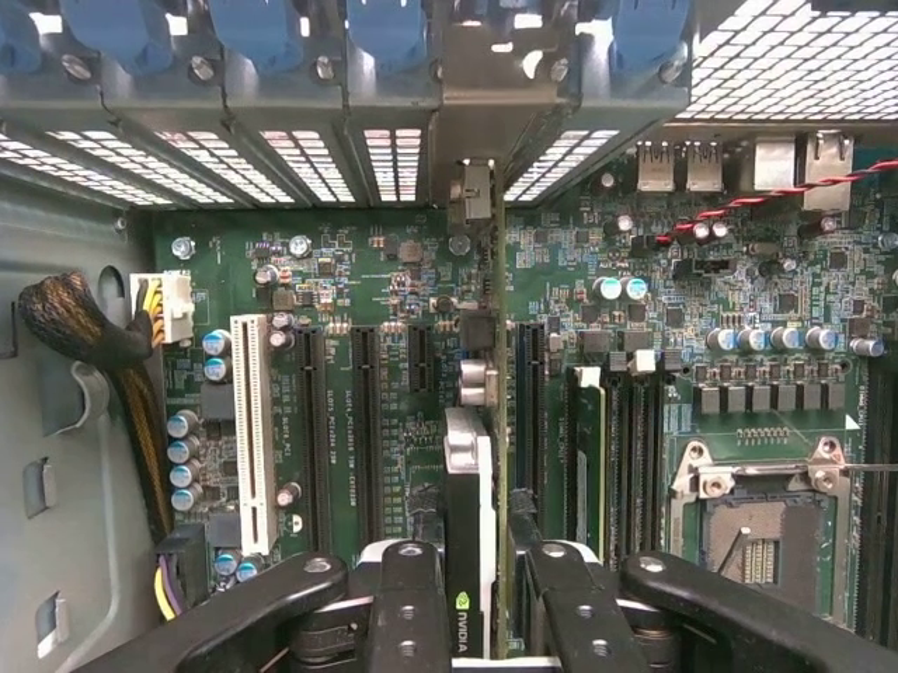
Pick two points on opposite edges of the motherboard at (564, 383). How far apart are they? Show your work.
Physical size ≈ 27.6 cm
Opposite edges: (163, 359), (865, 401)
Size in the image = sqrt((865 - 163)^2 + (401 - 359)^2) = 703 px
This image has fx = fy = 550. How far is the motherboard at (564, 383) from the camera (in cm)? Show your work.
Depth = focal length * physical size / size in the image = 550 * 27.6 / 703 = 21.6 cm
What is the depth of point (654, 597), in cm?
9.0
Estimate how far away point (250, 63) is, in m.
0.092
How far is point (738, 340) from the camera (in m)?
0.215
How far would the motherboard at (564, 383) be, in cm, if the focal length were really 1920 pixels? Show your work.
Depth = focal length * physical size / size in the image = 1920 * 27.6 / 703 = 75.4 cm
